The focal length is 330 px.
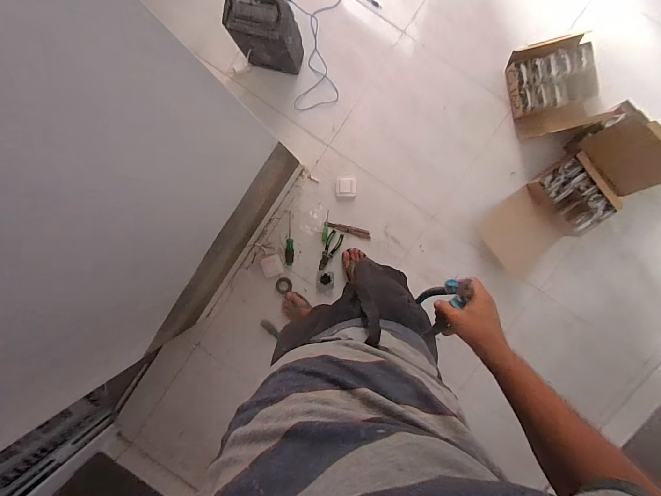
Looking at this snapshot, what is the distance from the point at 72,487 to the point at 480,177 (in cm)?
180.2

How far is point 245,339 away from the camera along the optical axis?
55.03 inches

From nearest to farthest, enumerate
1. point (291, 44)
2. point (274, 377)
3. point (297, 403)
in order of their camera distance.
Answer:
1. point (297, 403)
2. point (274, 377)
3. point (291, 44)

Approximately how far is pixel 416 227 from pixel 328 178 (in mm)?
391

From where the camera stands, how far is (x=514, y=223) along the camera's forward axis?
1.249 metres

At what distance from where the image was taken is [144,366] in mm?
1390

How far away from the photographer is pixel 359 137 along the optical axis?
1.261m

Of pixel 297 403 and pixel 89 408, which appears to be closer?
pixel 297 403

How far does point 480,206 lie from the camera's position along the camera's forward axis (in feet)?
4.163

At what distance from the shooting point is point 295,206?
4.259 feet

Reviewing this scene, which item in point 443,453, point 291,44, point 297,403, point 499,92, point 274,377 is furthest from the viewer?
point 499,92

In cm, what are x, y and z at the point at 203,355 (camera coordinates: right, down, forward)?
(-53.9, 45.5, 139.5)

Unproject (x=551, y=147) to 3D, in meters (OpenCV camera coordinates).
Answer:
(0.791, -0.361, 1.180)

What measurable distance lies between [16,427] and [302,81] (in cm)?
123.6

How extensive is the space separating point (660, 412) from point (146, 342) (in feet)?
5.702

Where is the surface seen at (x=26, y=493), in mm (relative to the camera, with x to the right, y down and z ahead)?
(-992, 802, 1076)

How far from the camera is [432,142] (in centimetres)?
125.8

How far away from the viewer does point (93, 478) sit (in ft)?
3.728

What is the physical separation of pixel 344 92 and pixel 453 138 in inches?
17.80

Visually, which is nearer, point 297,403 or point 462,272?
point 297,403

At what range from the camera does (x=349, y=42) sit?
3.959ft

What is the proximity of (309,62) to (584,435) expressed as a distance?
129.7cm

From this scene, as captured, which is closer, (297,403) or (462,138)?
(297,403)
